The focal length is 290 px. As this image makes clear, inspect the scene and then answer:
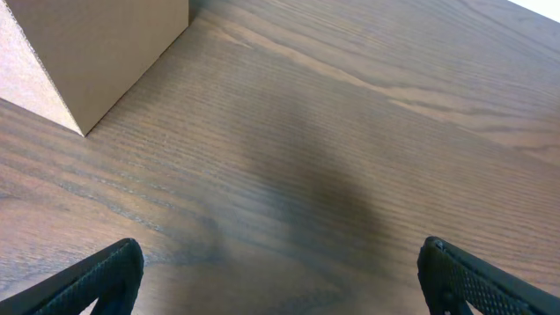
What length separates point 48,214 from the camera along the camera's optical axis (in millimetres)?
154

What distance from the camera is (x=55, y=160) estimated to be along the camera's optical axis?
0.168 m

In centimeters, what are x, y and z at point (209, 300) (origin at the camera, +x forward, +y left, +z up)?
(15.6, 3.9, -7.8)

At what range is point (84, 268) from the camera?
73 mm

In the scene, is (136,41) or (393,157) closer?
(136,41)

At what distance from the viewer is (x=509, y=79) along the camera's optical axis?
0.357m

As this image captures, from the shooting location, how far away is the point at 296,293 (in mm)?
170

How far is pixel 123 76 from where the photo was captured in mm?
192

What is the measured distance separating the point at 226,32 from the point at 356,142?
154 mm

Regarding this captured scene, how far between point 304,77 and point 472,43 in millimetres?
273

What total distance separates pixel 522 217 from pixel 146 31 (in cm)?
34.0

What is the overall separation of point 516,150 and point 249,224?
0.289m

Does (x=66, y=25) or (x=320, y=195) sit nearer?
(x=66, y=25)

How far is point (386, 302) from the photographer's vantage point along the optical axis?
182 millimetres

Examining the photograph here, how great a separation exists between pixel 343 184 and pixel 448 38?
28.6cm

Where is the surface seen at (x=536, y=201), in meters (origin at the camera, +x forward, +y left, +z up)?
(0.265, -0.238, -0.040)

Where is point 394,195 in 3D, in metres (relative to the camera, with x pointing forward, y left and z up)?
(0.224, -0.090, -0.030)

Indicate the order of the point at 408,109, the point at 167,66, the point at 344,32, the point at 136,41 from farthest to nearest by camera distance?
the point at 344,32
the point at 408,109
the point at 167,66
the point at 136,41

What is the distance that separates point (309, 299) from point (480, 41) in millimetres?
412

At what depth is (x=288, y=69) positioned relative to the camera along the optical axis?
0.848ft

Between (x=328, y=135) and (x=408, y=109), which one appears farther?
(x=408, y=109)

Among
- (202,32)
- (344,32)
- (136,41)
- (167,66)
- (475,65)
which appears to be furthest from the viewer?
(475,65)

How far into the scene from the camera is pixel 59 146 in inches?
6.79
